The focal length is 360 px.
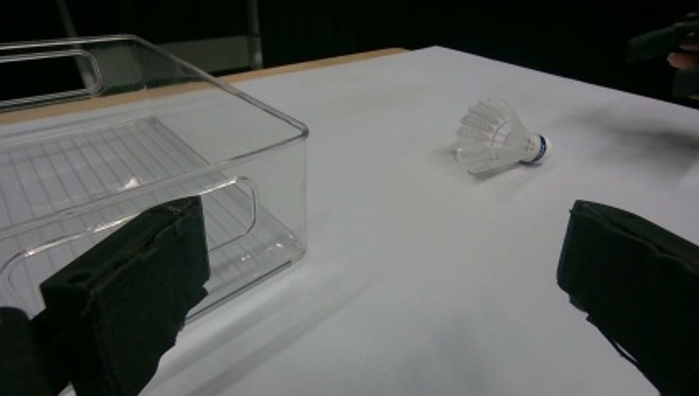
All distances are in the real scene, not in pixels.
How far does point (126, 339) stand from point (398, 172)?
254 mm

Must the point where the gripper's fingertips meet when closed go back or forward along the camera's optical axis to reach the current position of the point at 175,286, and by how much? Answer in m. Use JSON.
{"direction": "back", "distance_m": 0.038}

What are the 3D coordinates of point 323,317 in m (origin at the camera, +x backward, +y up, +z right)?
(-0.177, -0.059, -0.013)

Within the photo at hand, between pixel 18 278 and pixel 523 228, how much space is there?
261 millimetres

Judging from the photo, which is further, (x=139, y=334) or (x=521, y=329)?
(x=521, y=329)

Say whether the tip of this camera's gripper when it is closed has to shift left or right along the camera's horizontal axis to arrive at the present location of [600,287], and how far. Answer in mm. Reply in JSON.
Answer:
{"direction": "right", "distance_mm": 45}

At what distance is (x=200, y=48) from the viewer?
1669 millimetres

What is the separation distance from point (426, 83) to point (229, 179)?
426 millimetres

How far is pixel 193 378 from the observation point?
0.487 feet

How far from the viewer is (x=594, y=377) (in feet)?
0.527

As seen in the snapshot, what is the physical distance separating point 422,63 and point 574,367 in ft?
1.741

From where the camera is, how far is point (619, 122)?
43.0 cm

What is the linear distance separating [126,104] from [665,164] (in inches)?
21.10

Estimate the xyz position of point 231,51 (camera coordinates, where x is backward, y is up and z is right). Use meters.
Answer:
(-1.780, 0.731, -0.590)

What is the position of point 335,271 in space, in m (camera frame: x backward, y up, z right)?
(-0.203, -0.041, -0.008)

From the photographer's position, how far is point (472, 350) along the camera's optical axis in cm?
16.8

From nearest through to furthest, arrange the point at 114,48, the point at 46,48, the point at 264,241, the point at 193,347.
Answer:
1. the point at 193,347
2. the point at 264,241
3. the point at 46,48
4. the point at 114,48

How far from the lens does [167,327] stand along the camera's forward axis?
73mm

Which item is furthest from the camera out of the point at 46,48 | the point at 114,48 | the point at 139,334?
the point at 114,48

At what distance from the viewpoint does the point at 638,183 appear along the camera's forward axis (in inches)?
12.15

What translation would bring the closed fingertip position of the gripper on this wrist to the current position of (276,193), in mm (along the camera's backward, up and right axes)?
(-55, 10, -44)

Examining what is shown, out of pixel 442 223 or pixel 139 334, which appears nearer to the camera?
pixel 139 334

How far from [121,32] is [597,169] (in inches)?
66.89

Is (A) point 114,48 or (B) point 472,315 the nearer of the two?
(B) point 472,315

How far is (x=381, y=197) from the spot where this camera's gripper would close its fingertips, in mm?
154

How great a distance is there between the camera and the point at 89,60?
30.5 centimetres

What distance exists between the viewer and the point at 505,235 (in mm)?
240
